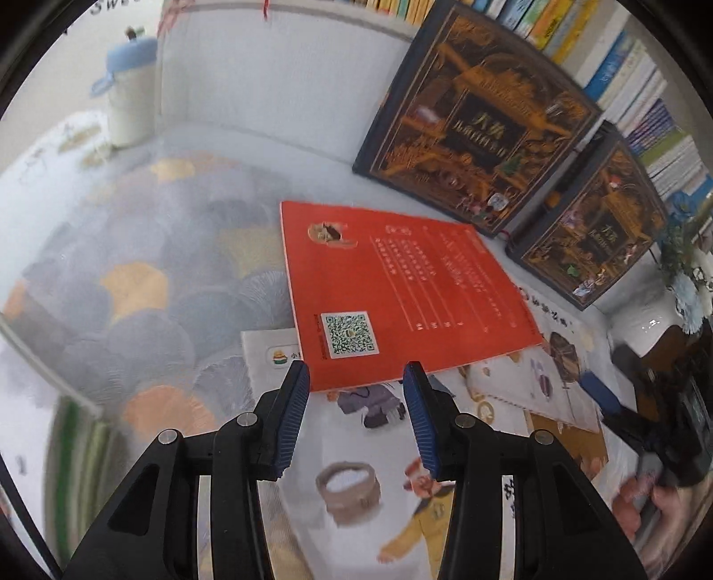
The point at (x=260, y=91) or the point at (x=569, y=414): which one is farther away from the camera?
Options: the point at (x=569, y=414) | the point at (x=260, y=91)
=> the point at (x=260, y=91)
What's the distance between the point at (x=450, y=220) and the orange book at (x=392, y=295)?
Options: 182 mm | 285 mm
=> 182 mm
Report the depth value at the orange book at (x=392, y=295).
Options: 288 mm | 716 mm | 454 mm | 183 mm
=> 183 mm
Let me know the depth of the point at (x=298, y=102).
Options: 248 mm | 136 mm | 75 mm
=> 248 mm
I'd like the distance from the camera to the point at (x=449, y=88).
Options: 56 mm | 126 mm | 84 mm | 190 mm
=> 190 mm
